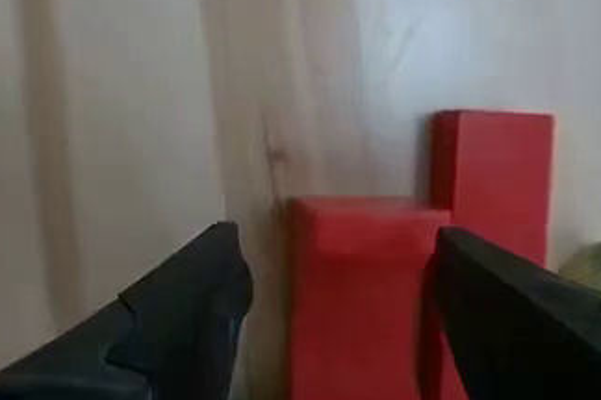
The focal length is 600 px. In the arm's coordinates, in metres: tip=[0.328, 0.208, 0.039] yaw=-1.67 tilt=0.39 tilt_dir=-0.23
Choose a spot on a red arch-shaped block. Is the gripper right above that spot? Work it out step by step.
Red arch-shaped block: at (355, 313)
Where the gripper would land: (335, 240)
Error right in the picture ≈ 0.005 m
Error up in the picture ≈ -0.016 m
Picture right, in the arm's axes = (cos(yaw), sin(yaw)) = (cos(-1.67), sin(-1.67)) = (-0.099, -0.995)
Picture up, in the arm's axes = (-sin(yaw), cos(yaw)) = (0.995, -0.099)
Move = error right × picture right + error up × picture up = 0.005 × (-0.099, -0.995) + (-0.016) × (0.995, -0.099) = (-0.016, -0.003) m
Goal = tip + move = (0.328, 0.208) + (-0.016, -0.003) = (0.312, 0.205) m
Distance to move = √((-0.016)² + (-0.003)²) = 0.016 m
Lined up (within 0.02 m)? 0.016 < 0.02, so yes
